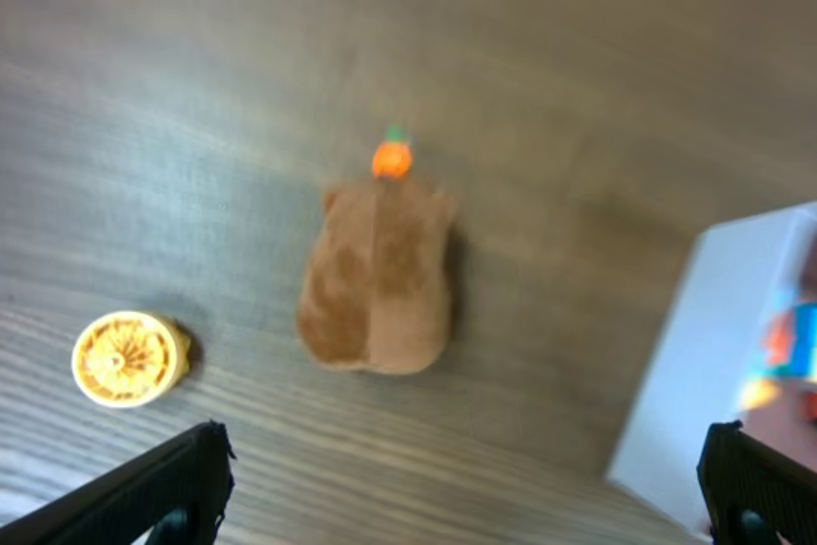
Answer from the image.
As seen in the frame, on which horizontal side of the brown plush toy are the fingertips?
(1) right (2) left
(1) right
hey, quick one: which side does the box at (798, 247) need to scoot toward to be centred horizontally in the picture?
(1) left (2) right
(1) left
